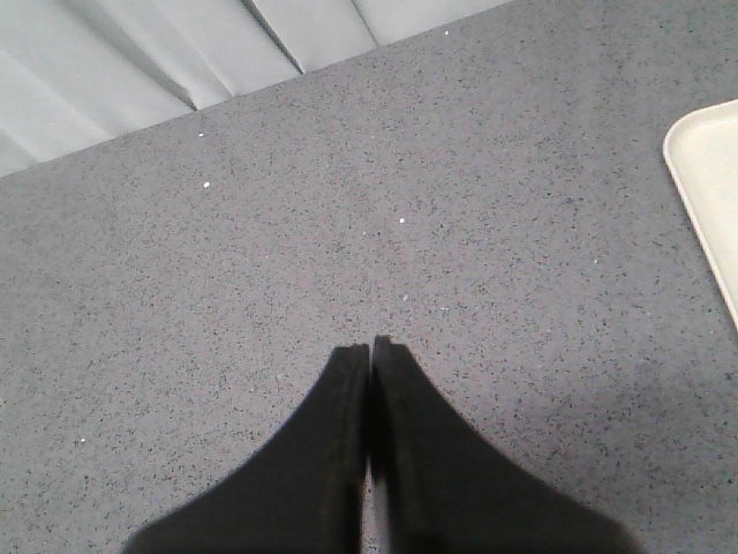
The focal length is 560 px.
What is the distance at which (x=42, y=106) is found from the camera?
65.6 cm

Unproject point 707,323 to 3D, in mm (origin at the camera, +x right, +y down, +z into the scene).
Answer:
(216, 46, 364)

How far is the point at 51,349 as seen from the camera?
571 millimetres

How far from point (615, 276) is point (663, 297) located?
0.108ft

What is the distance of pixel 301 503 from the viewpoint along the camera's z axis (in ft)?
0.201

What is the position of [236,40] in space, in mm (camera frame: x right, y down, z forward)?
(-138, -219, 592)

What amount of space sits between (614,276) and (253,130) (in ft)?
1.312

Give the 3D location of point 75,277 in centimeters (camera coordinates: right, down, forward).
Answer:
(-31.5, 2.8, 60.9)

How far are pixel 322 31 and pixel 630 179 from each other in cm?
33.9

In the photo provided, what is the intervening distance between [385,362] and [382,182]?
424 millimetres

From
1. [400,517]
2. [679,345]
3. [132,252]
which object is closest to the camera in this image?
[400,517]

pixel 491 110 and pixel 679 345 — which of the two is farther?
pixel 491 110

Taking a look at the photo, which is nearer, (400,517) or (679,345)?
(400,517)

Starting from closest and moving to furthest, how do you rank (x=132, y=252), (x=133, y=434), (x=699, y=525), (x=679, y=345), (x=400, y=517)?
(x=400, y=517), (x=699, y=525), (x=679, y=345), (x=133, y=434), (x=132, y=252)

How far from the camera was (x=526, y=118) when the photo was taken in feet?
1.627

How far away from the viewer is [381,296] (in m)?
0.462

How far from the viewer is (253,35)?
58.7 centimetres

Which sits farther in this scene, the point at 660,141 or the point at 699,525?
the point at 660,141

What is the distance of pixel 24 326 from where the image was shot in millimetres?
601

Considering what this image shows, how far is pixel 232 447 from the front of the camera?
1.461ft

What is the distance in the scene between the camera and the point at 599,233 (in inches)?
16.53

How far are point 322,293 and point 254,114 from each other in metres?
0.255

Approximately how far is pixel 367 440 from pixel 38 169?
77.7 cm
